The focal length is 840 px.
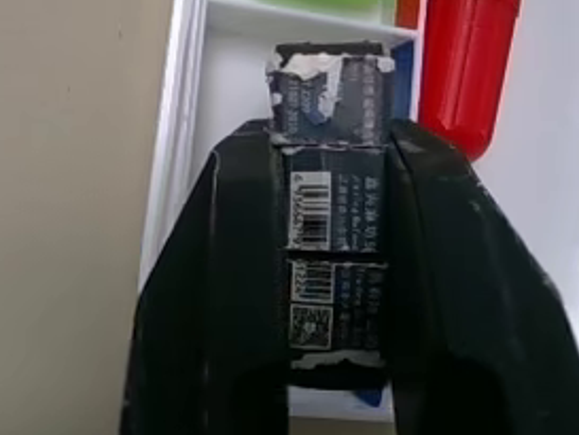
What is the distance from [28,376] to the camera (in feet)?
0.444

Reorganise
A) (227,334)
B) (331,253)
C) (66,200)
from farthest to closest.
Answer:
(66,200), (331,253), (227,334)

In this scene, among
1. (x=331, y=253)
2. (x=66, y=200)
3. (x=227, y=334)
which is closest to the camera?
(x=227, y=334)

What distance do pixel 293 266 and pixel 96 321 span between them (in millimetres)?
49

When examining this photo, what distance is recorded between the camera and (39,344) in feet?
0.446

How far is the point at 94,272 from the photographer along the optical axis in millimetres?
138

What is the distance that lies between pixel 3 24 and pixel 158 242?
0.146ft

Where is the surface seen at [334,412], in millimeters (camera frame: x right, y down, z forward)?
(7, 32, 143)

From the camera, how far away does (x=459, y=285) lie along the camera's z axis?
0.084 meters

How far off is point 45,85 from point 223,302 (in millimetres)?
70

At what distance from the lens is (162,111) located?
139 mm

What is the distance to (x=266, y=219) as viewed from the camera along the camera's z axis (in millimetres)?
91

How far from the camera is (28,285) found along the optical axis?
13.5 cm

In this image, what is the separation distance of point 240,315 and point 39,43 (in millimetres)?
76

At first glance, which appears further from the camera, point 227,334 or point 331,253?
point 331,253

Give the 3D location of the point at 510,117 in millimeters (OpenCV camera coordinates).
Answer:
(40, -18, 153)

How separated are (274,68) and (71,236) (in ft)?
0.170

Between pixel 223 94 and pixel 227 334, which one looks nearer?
pixel 227 334

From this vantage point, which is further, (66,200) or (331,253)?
(66,200)

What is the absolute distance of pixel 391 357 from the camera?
0.334ft

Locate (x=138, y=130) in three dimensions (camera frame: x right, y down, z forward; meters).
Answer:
(-0.026, -0.015, 0.140)

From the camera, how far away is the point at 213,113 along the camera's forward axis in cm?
14.1

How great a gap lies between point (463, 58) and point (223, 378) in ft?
0.278
